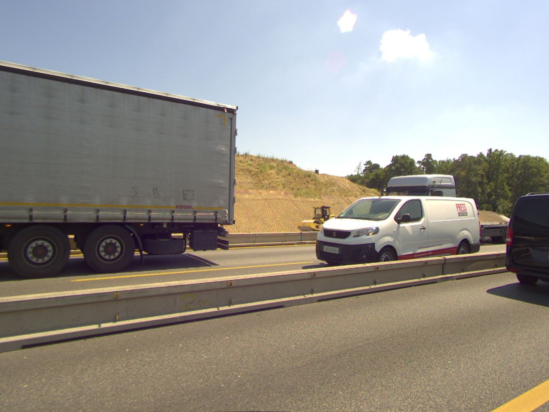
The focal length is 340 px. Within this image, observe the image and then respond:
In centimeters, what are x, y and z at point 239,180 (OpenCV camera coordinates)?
(-93, -64, 883)

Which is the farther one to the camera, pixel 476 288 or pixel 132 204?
pixel 132 204

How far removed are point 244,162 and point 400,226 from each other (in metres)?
4.17

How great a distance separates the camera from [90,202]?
22.6 feet

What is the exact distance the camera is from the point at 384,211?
10.5m

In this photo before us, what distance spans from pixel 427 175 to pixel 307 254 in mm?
7124

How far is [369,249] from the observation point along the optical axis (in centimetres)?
817

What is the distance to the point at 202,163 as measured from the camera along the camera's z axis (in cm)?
826

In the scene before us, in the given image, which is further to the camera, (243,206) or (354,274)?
(243,206)

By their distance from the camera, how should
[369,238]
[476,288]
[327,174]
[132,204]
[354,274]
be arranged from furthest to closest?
1. [327,174]
2. [369,238]
3. [132,204]
4. [476,288]
5. [354,274]

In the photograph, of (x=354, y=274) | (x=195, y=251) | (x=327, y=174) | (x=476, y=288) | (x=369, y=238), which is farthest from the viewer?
(x=327, y=174)

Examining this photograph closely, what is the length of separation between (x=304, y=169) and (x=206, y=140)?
56890mm

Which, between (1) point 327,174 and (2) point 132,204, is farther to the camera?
(1) point 327,174

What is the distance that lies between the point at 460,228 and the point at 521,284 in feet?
9.30

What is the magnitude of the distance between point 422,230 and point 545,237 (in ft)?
9.56

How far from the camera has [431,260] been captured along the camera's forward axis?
7412 mm

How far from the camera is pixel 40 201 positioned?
6.42m

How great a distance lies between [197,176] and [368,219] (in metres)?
4.35

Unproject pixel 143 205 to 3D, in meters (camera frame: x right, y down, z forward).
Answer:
(-2.98, -0.01, 7.51)

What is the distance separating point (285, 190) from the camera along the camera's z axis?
49992 millimetres

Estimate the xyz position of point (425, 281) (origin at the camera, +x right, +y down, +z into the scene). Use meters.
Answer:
(3.16, 1.52, 7.27)

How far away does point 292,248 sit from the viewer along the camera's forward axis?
473 inches

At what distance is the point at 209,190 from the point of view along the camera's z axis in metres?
8.41
